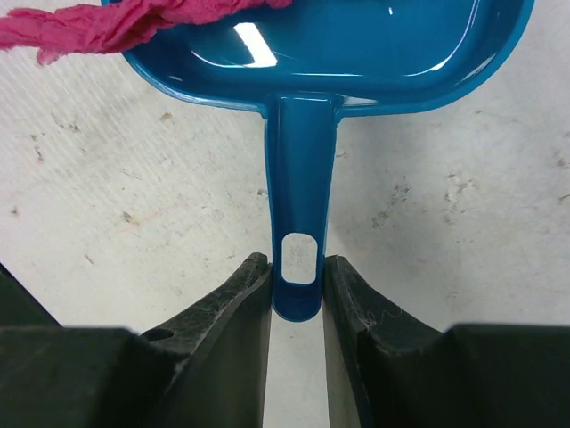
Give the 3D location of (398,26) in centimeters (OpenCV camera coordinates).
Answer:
(3.3, -5.5, 11.1)

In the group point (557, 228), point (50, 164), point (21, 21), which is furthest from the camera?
point (50, 164)

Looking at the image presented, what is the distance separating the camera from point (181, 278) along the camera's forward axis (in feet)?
0.791

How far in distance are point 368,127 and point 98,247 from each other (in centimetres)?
17.4

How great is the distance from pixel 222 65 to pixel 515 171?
153 mm

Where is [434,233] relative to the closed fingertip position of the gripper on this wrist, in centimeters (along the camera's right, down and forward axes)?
(7.7, -0.8, 5.7)

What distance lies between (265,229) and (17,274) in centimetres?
16.9

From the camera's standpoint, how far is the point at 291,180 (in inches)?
4.80

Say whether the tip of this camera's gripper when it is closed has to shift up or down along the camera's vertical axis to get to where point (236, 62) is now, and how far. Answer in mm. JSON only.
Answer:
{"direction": "up", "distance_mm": 64}

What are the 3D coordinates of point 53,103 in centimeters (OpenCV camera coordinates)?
(-12.0, -5.7, 20.5)

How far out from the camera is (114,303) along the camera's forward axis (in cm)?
25.6

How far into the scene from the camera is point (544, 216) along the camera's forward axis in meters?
0.195

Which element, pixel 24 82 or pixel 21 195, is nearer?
pixel 24 82

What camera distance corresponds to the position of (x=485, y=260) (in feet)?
0.687

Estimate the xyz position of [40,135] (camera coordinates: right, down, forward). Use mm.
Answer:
(-131, -43, 213)

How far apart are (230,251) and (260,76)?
0.422ft

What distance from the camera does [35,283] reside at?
25.8 cm

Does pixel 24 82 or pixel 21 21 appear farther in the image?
pixel 24 82

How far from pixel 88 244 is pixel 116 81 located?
10.1cm

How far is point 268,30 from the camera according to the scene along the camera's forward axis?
0.373ft

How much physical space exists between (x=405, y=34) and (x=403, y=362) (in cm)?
10.1

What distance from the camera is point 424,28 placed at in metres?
0.111

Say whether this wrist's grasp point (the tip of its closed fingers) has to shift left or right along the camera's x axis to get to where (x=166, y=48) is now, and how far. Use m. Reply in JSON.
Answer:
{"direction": "left", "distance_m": 0.039}

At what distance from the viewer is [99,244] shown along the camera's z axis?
9.38 inches

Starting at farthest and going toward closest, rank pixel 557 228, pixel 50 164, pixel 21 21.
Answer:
pixel 50 164 → pixel 557 228 → pixel 21 21

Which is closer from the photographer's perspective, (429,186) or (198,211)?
(429,186)

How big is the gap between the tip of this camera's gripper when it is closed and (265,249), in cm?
7.7
